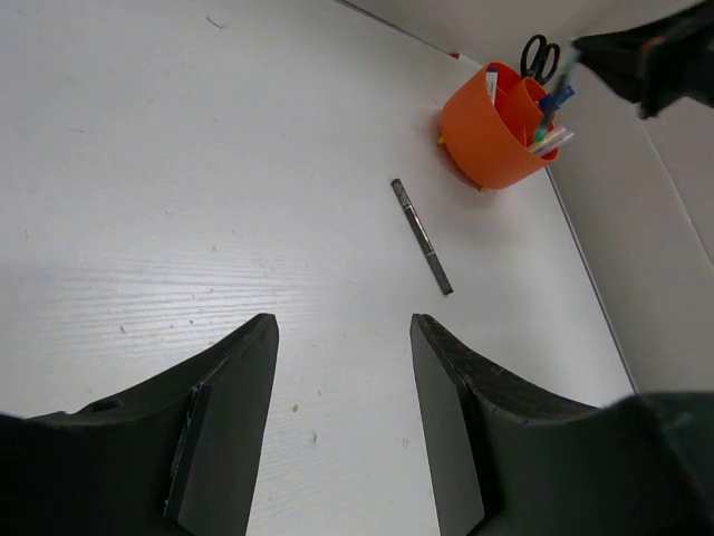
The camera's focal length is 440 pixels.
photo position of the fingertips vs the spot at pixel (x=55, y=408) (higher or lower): higher
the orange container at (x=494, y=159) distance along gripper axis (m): 0.36
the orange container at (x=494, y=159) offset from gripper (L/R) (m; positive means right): 0.17
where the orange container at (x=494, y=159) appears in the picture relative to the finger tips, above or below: above
